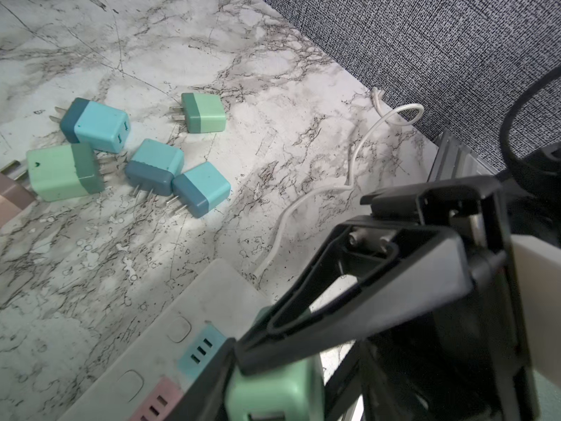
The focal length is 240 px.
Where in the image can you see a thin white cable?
(315, 189)

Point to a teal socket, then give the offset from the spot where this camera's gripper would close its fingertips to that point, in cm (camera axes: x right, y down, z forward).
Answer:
[202,351], offset (-6.7, 5.0, 9.4)

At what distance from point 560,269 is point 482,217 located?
0.083 ft

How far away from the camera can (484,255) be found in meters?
0.078

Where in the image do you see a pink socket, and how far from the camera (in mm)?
(157, 402), 167 mm

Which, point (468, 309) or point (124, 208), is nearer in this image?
point (468, 309)

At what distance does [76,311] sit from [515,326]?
28.4cm

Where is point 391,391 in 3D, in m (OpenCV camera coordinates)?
(0.031, 0.047, 0.063)

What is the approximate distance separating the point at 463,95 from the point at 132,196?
58.9 cm

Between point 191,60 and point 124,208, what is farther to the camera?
point 191,60

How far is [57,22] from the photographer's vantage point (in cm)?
32.6

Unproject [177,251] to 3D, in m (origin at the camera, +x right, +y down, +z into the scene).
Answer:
(-0.102, 0.039, 0.243)

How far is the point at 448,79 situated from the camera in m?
0.449

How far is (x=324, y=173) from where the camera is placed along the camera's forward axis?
0.345 m

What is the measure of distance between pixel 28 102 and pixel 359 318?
373mm

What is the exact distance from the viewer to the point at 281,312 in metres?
0.089

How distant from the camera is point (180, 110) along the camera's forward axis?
1.053ft

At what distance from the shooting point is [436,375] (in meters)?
0.095

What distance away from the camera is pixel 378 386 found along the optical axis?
6.6 centimetres
